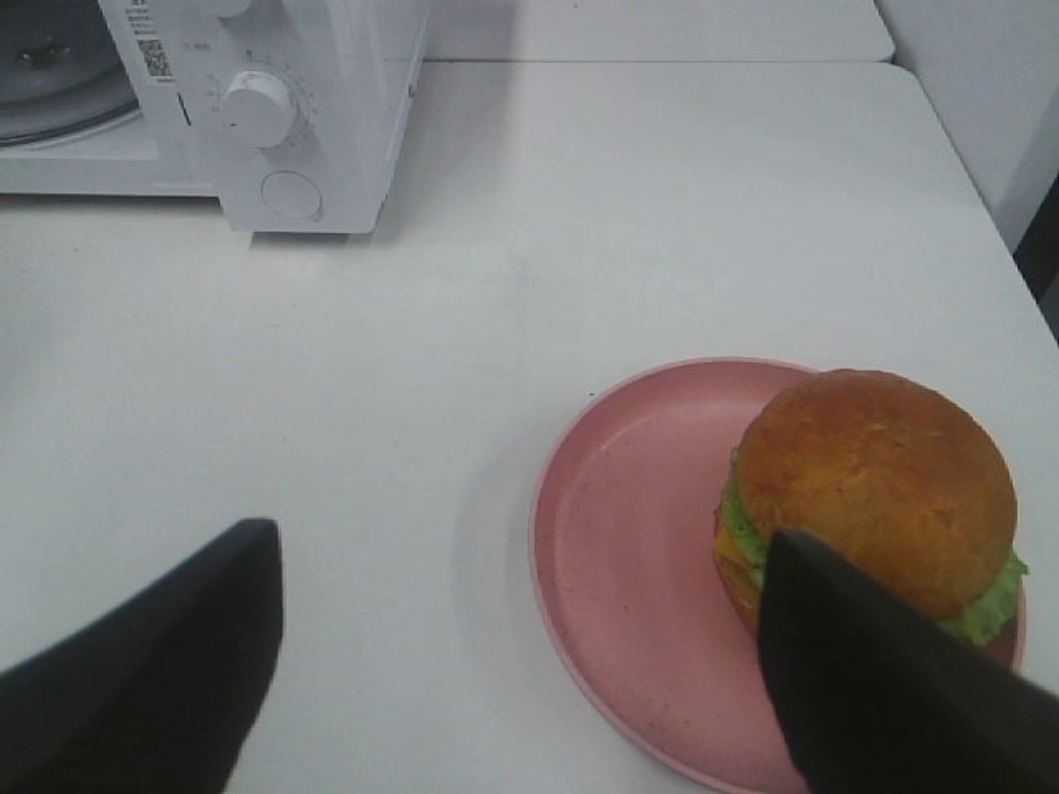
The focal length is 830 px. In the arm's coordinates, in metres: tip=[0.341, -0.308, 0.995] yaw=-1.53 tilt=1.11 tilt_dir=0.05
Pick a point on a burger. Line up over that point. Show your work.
Burger: at (877, 490)
Going straight down, the gripper lands: below the picture
Gap right in the picture ≈ 0.123 m
Gap up in the picture ≈ 0.107 m
Picture right, in the arm's axes = (cos(yaw), sin(yaw)) = (cos(-1.53), sin(-1.53)) = (0.041, -0.999)
Picture up, in the arm's axes = (-sin(yaw), cos(yaw)) = (0.999, 0.041)
Move = gap right · picture right + gap up · picture up = 0.123 · (0.041, -0.999) + 0.107 · (0.999, 0.041) = (0.112, -0.118) m
New position = tip + move = (0.341, -0.308) + (0.112, -0.118) = (0.453, -0.426) m
Distance to move = √(0.112² + (-0.118)²) = 0.163 m
Lined up already (within 0.02 m)? 0.163 ≥ 0.02, so no
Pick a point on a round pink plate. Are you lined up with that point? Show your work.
Round pink plate: at (637, 588)
Going straight down, the gripper lands: below the picture
Gap right in the picture ≈ 0.049 m
Gap up in the picture ≈ 0.120 m
Picture right, in the arm's axes = (cos(yaw), sin(yaw)) = (cos(-1.53), sin(-1.53)) = (0.041, -0.999)
Picture up, in the arm's axes = (-sin(yaw), cos(yaw)) = (0.999, 0.041)
Move = gap right · picture right + gap up · picture up = 0.049 · (0.041, -0.999) + 0.120 · (0.999, 0.041) = (0.122, -0.044) m
New position = tip + move = (0.341, -0.308) + (0.122, -0.044) = (0.463, -0.352) m
Distance to move = √(0.122² + (-0.044)²) = 0.130 m
Lined up (within 0.02 m)? 0.130 ≥ 0.02, so no
